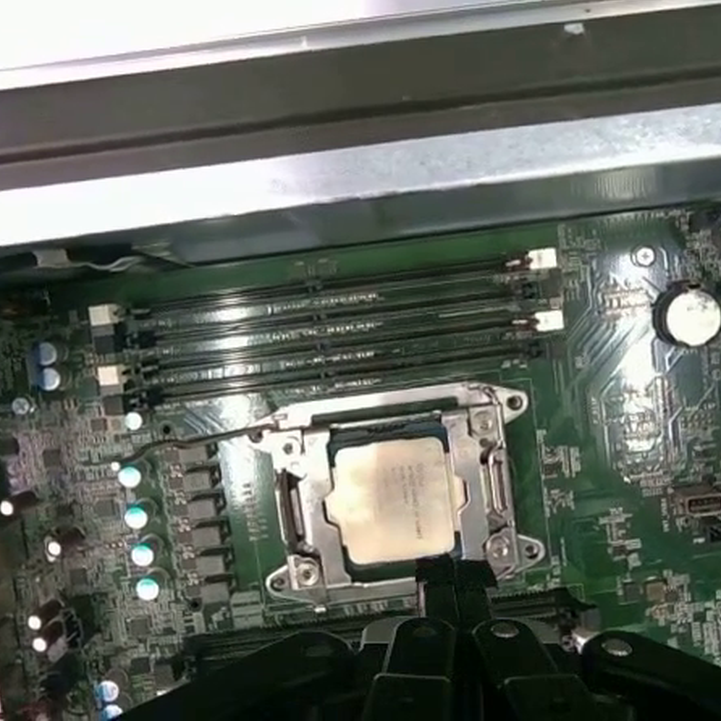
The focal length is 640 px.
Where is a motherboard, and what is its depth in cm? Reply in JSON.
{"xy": [219, 458], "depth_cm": 23.5}
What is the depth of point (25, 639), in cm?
23.8
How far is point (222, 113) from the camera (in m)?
0.080
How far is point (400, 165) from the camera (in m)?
0.081
